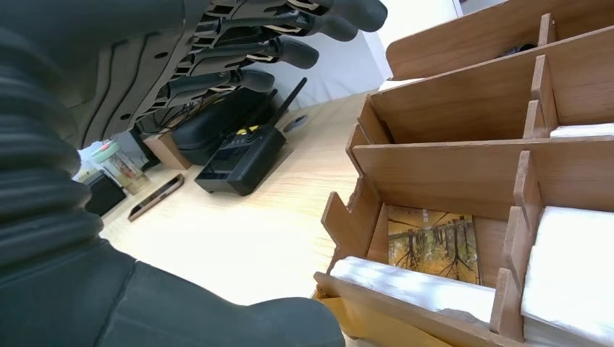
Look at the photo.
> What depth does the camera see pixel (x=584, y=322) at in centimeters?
From the viewpoint of this photo, pixel (x=584, y=322) is 10.4 cm away.
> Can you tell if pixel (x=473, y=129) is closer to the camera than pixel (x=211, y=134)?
Yes.
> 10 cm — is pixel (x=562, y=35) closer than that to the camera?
No.
